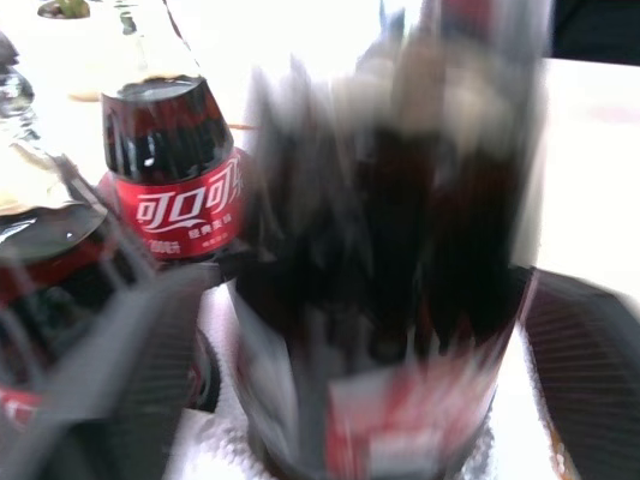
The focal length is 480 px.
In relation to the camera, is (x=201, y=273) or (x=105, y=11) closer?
(x=201, y=273)

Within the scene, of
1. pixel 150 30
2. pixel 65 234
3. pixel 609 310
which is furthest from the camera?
pixel 150 30

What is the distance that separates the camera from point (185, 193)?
17.7 centimetres

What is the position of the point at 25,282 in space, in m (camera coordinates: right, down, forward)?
(-0.066, 0.010, 0.105)

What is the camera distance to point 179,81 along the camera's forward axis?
0.169m

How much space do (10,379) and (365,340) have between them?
0.295ft

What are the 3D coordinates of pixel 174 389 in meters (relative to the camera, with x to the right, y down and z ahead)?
(-0.024, 0.025, 0.078)

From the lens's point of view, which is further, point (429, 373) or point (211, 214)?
point (211, 214)

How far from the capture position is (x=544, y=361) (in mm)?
86

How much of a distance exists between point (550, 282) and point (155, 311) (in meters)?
0.072

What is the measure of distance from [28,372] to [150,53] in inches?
4.24

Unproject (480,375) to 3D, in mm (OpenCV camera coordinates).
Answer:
(32, 27, 93)

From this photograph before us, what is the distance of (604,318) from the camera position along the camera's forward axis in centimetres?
7.5

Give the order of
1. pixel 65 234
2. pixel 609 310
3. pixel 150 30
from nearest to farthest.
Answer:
pixel 609 310
pixel 65 234
pixel 150 30

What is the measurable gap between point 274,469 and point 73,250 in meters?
0.071

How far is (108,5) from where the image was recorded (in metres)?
0.145

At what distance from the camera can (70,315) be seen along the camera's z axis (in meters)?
0.110

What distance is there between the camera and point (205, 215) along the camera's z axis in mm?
184

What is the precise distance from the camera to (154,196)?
176mm

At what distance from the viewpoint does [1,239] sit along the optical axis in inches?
4.04

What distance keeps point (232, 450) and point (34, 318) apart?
0.189 ft

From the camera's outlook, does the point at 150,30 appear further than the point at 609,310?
Yes

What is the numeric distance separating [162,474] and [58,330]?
0.179 ft
